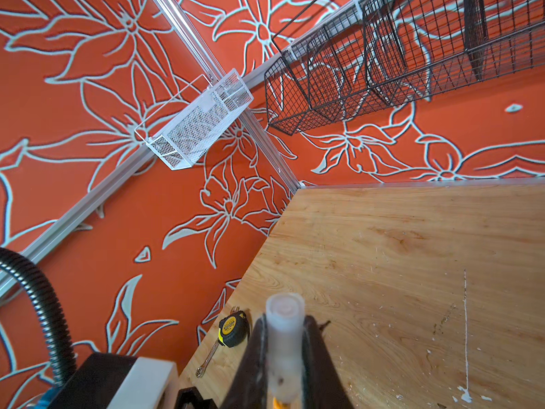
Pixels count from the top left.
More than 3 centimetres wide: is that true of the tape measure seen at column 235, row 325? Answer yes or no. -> Yes
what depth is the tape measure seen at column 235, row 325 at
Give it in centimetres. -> Approximately 55.6 centimetres.
